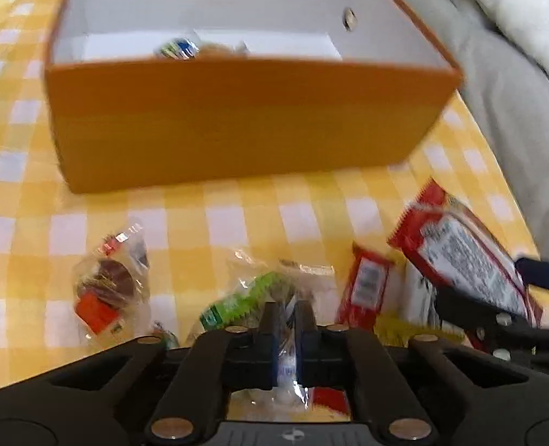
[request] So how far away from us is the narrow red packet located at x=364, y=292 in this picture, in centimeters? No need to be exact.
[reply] Around 27 centimeters
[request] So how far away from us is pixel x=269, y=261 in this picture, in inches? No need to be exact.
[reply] Around 11 inches
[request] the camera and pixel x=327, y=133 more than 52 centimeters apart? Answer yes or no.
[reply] No
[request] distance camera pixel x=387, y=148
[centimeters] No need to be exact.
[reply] Around 33 centimeters
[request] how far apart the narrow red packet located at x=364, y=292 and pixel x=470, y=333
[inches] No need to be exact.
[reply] Around 4 inches
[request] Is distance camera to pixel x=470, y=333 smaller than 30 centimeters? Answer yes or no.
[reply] Yes
